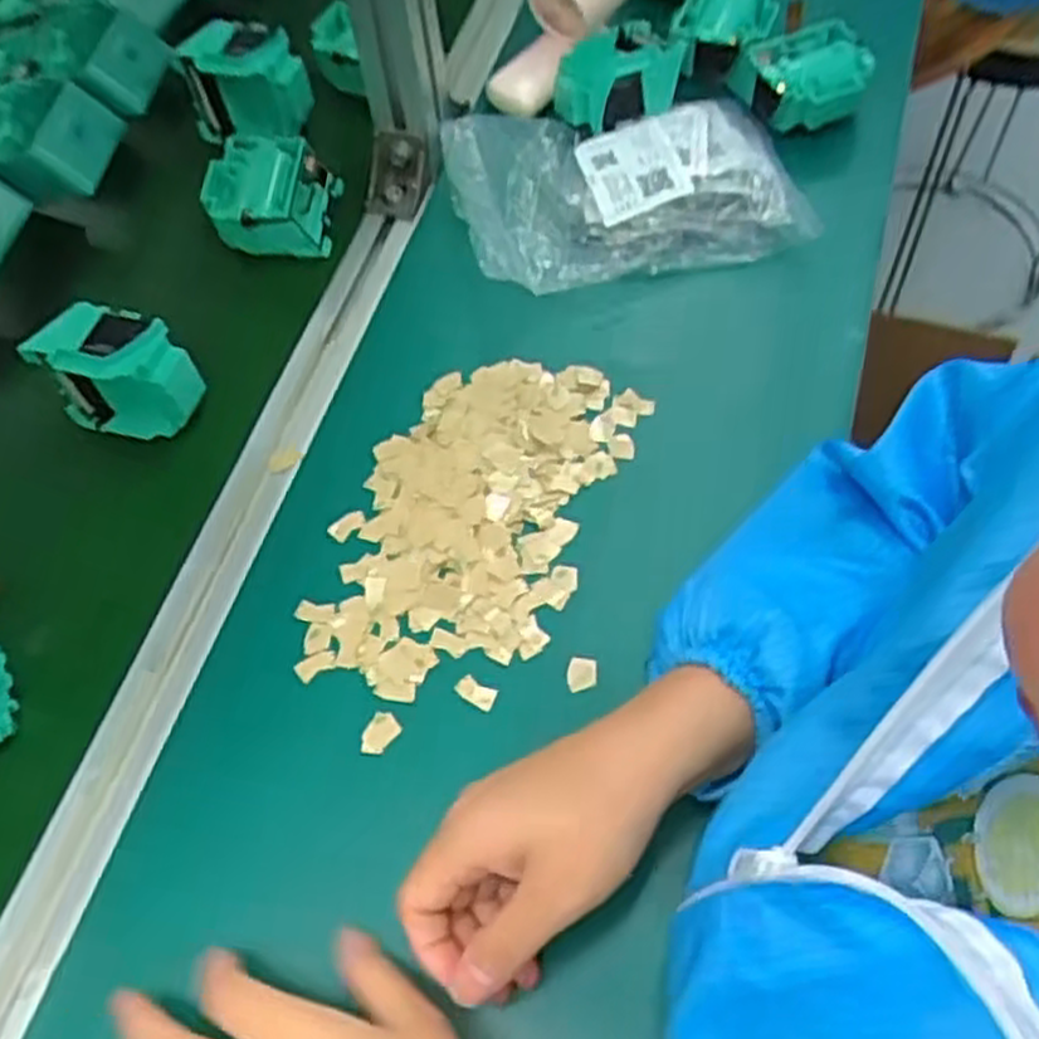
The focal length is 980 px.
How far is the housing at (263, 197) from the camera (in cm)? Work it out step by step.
Edges: (200, 193), (343, 193)
Real size ≈ 9.2 cm
Apparent size = 343 - 200 = 143 px
Distance from the camera = focal length × real size / apparent size = 980 × 9.2 / 143 = 63.0 cm
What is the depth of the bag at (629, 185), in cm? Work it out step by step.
Edges: (456, 214), (783, 164)
Real size ≈ 21.3 cm
Apparent size = √((783 - 456)² + (214 - 164)²) = 331 px
Distance from the camera = focal length × real size / apparent size = 980 × 21.3 / 331 = 63.1 cm
